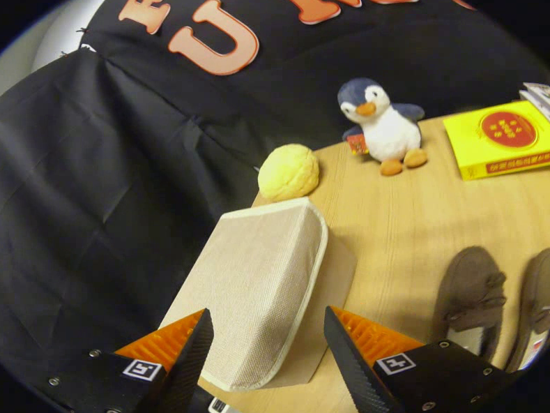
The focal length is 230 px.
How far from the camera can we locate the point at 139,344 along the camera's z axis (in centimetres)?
7.9

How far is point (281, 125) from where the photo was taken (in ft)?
2.699

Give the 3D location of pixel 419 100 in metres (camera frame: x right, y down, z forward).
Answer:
(0.389, -0.334, 0.462)

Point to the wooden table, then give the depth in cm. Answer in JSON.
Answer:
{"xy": [413, 223], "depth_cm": 33.2}

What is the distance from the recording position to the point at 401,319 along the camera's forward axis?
0.791ft

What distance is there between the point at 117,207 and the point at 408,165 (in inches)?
35.03

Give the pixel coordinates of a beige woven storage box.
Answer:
[260,279]

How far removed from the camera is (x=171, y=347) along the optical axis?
0.274 ft

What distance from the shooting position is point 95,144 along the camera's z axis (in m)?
0.661

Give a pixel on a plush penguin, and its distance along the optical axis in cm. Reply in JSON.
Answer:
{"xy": [382, 125], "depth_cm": 38.2}

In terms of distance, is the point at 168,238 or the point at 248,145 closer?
the point at 168,238

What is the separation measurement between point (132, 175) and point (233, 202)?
47.4 cm

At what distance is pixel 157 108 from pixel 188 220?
1.914 ft

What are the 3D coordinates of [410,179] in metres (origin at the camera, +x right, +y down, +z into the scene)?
(0.264, -0.063, 0.390)

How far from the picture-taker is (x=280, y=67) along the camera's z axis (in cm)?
56.9

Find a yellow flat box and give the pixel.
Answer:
(504,139)

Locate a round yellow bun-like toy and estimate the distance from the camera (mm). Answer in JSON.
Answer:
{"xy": [289, 171], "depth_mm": 503}

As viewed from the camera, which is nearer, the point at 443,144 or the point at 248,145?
the point at 443,144

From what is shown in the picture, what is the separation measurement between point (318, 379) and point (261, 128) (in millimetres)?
926

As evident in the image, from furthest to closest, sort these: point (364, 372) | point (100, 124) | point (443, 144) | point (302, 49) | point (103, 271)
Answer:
1. point (100, 124)
2. point (103, 271)
3. point (302, 49)
4. point (443, 144)
5. point (364, 372)

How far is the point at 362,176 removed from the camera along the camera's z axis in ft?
1.584

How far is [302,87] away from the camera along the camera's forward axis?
2.019 ft
